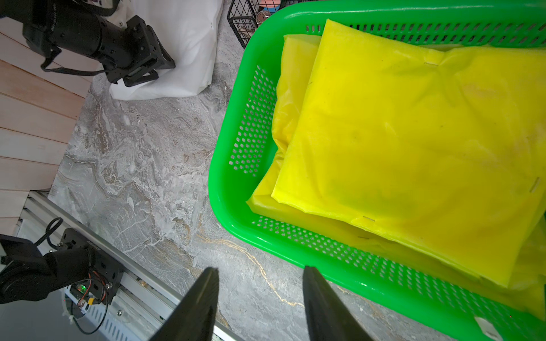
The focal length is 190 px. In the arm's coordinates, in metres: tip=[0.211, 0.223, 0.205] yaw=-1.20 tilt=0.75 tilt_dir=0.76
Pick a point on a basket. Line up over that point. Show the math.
Basket: at (247, 152)
Going straight down, the gripper lands at: (299, 246)
Error right in the image ~ -0.074 m
Error up in the image ~ 0.106 m
Image right, in the arm's axes = (cos(yaw), sin(yaw)) = (cos(-1.20), sin(-1.20)) = (0.362, -0.932)
Image up, in the arm's axes = (-sin(yaw), cos(yaw)) = (0.932, 0.362)
Move = error right * image right + error up * image up = -0.074 * (0.362, -0.932) + 0.106 * (0.932, 0.362) = (0.072, 0.107) m
New position = tip + move = (0.211, 0.223) + (0.072, 0.107) = (0.283, 0.330) m
Length of the move = sqrt(0.072**2 + 0.107**2) = 0.129 m
Lined up before moving (within 0.02 m)? 0.129 >= 0.02, so no
